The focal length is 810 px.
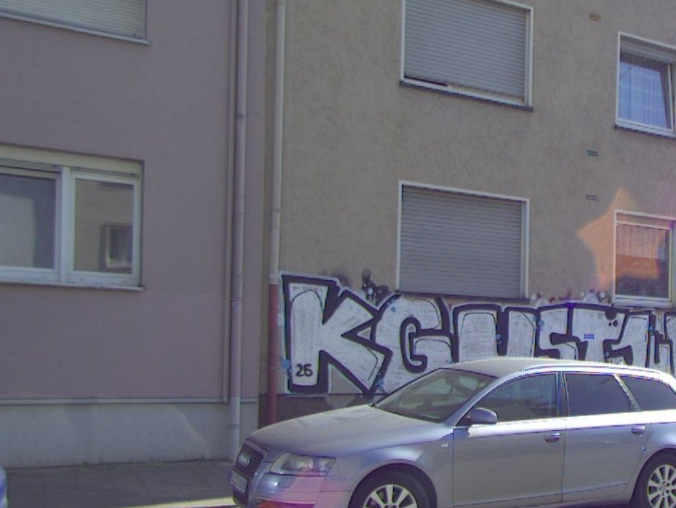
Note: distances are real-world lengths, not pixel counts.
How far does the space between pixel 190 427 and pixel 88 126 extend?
3489 mm

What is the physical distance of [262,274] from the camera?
34.9 ft

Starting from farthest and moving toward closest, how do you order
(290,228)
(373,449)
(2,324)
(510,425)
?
1. (290,228)
2. (2,324)
3. (510,425)
4. (373,449)

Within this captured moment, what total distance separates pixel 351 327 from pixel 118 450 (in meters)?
3.10

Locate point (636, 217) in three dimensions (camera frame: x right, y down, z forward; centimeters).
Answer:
(489, -63, 1294)

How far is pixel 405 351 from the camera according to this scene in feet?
36.8

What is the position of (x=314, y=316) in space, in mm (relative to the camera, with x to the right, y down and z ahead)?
(-281, 778, 10856)

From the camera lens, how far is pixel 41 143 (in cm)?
1014

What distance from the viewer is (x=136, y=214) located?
10262 millimetres

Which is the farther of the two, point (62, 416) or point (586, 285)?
point (586, 285)

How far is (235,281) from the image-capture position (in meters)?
10.4

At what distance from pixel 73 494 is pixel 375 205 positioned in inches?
204

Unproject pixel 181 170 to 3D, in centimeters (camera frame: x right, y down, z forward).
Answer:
(-177, -91, 1040)

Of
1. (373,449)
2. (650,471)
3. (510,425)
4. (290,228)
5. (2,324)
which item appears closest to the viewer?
(373,449)

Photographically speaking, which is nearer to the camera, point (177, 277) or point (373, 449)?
point (373, 449)

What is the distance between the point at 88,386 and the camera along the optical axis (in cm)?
989

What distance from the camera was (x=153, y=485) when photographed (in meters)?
8.36

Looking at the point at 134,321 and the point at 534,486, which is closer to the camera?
the point at 534,486

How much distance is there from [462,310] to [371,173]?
222cm

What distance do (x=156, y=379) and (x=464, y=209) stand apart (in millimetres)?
4748

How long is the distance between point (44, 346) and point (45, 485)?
1.83 meters

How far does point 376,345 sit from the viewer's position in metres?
11.1

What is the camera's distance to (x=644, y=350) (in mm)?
12544
